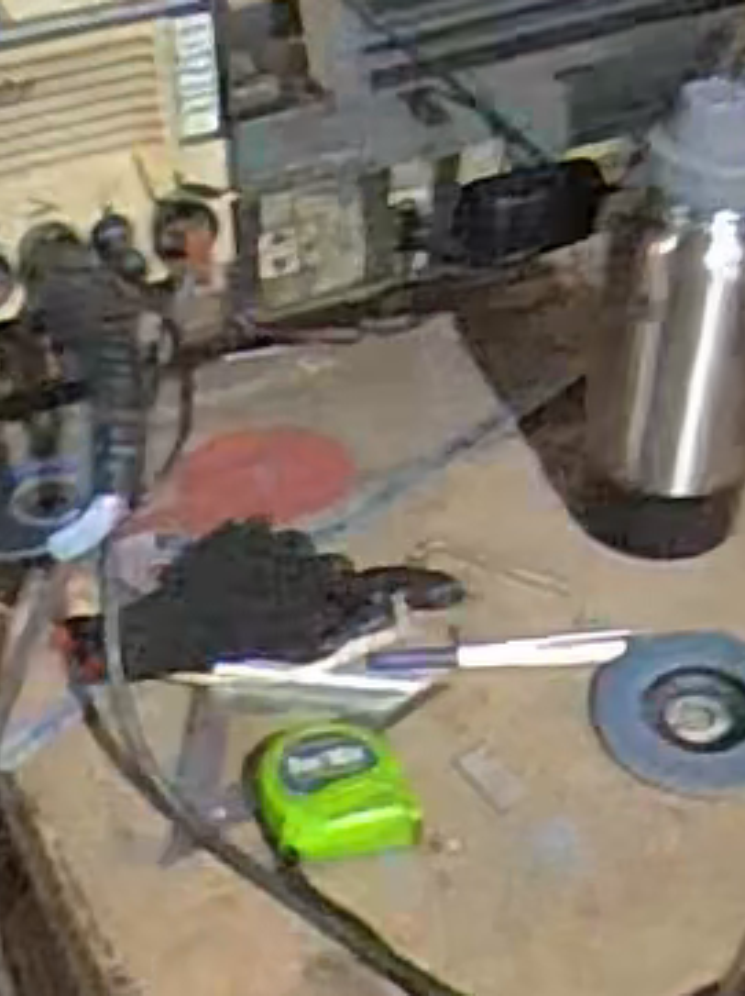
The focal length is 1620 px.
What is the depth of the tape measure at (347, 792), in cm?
74.8
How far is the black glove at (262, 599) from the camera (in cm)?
86.4
